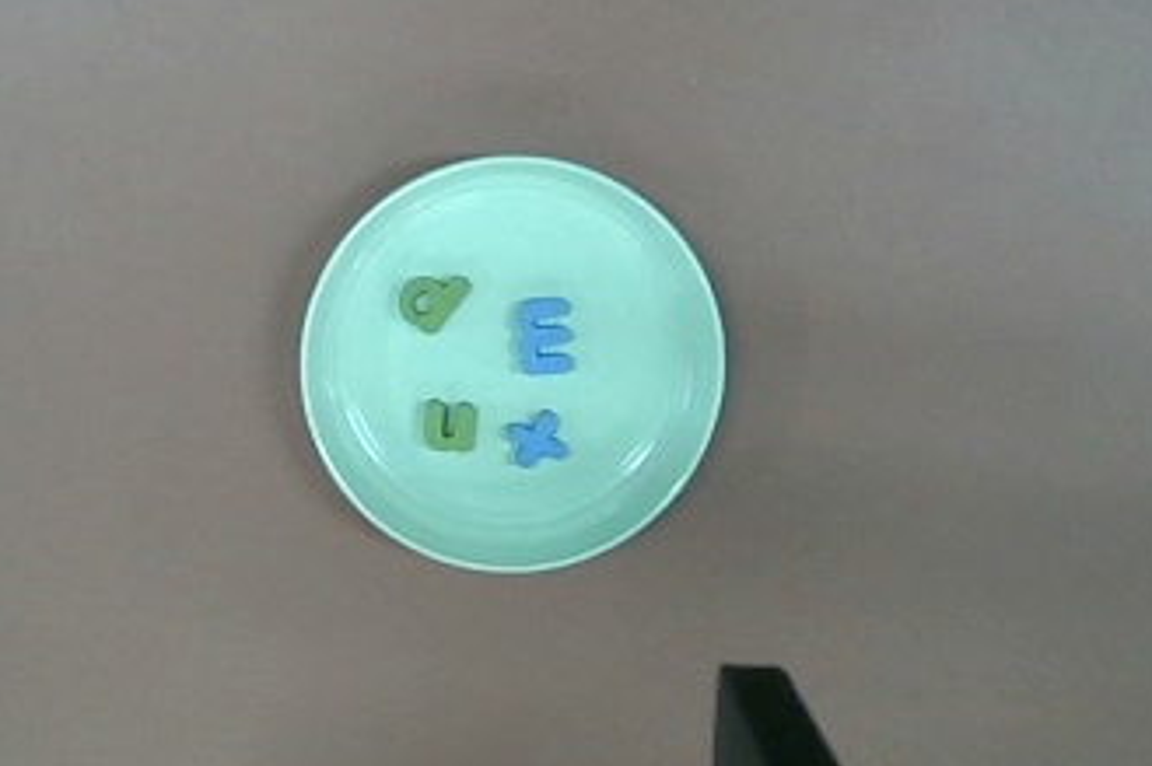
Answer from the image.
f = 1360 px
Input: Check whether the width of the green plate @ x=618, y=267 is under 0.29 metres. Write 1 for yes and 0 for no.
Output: 1
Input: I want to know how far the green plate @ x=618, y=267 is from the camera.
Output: Maybe 0.658 metres.
